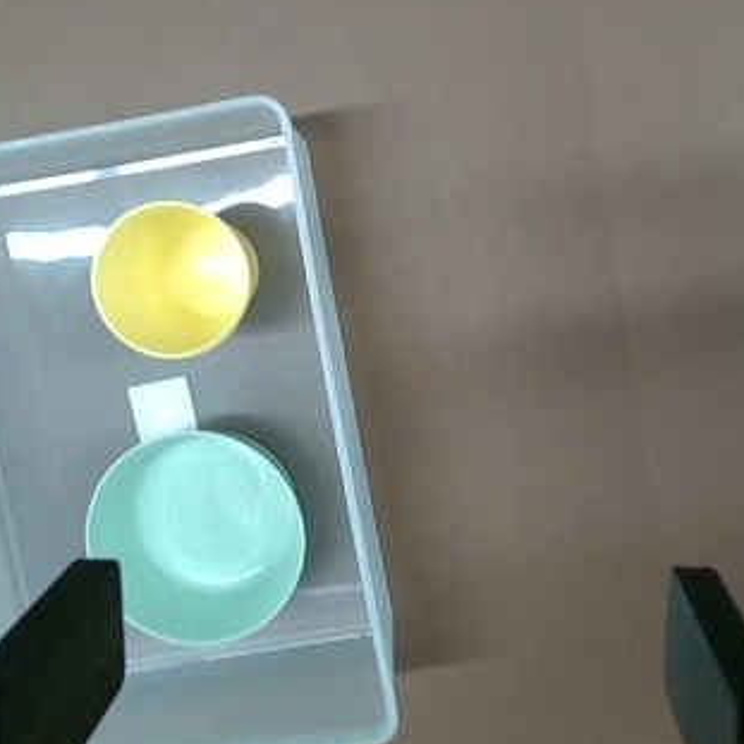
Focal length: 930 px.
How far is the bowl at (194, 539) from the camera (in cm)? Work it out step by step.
Physical size ≈ 12.2 cm
Opposite edges: (150, 440), (247, 635)
Size in the image = √((247 - 150)² + (635 - 440)²) = 218 px
Depth = focal length × physical size / size in the image = 930 × 12.2 / 218 = 52.0 cm
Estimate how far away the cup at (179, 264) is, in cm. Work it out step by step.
Physical size ≈ 8.2 cm
Opposite edges: (134, 347), (210, 211)
Size in the image = √((210 - 134)² + (347 - 211)²) = 156 px
Depth = focal length × physical size / size in the image = 930 × 8.2 / 156 = 48.9 cm
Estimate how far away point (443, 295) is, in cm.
53.5
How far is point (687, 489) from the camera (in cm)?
54.1
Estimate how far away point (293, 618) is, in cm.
54.8
